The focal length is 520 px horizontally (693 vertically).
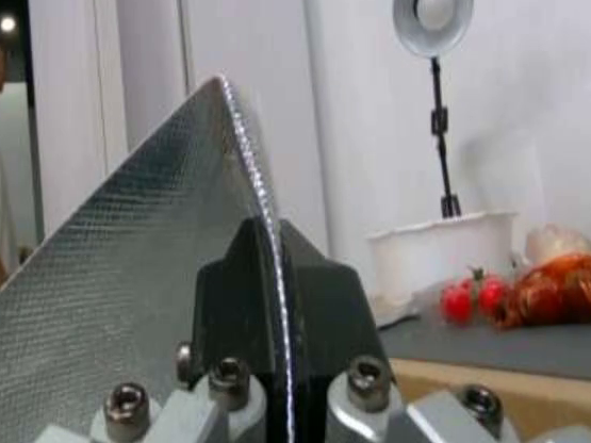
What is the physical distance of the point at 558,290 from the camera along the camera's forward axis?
0.484m

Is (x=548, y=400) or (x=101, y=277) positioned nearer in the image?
(x=101, y=277)

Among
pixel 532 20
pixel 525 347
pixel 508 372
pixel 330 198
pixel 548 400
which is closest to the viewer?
pixel 548 400

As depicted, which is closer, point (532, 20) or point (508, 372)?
point (508, 372)

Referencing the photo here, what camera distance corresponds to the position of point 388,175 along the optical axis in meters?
1.401

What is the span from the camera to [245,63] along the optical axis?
5.065ft

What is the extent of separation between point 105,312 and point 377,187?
4.301ft

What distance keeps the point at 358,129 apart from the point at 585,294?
3.522 feet

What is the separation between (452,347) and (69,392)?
36.1cm

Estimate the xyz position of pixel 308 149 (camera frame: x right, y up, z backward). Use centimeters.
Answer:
(3.5, 16.4, -161.9)

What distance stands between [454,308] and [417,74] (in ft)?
2.696

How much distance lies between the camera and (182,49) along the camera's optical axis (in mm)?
1462

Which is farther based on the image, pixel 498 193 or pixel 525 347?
pixel 498 193

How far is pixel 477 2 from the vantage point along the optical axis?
1133 mm

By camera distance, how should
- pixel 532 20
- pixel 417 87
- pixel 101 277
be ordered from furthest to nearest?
pixel 417 87 > pixel 532 20 > pixel 101 277

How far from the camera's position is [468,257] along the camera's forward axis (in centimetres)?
76.1

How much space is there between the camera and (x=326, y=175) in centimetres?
165.2

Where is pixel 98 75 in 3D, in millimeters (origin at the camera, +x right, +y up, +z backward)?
(-465, 260, -1182)

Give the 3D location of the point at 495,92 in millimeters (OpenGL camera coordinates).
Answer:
(399, 195, -1110)

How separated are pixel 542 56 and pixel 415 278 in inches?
18.14

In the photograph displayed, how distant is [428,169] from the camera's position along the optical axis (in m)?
1.283

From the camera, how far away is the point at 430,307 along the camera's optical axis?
63.5cm
